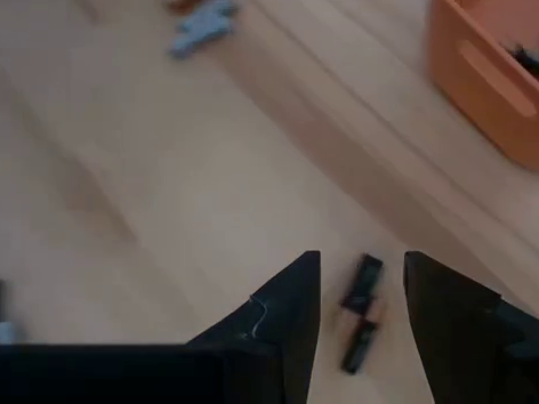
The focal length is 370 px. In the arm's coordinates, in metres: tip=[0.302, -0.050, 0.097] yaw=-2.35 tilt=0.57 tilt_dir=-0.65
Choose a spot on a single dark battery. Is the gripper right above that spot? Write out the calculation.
Single dark battery: pixel (363, 283)
Spot straight below the gripper: (358, 270)
Gap right in the picture ≈ 0.003 m
Gap up in the picture ≈ -0.007 m
Picture right, in the arm's axes = (cos(yaw), sin(yaw)) = (cos(-2.35), sin(-2.35)) = (-0.703, -0.711)
Picture up, in the arm's axes = (-sin(yaw), cos(yaw)) = (0.711, -0.703)
Move = gap right · picture right + gap up · picture up = 0.003 · (-0.703, -0.711) + (-0.007) · (0.711, -0.703) = (-0.007, 0.003) m
Target = tip + move = (0.302, -0.050) + (-0.007, 0.003) = (0.295, -0.047) m
Distance to move = √((-0.007)² + 0.003²) = 0.008 m
Lined up (within 0.02 m)? 0.008 < 0.02, so yes
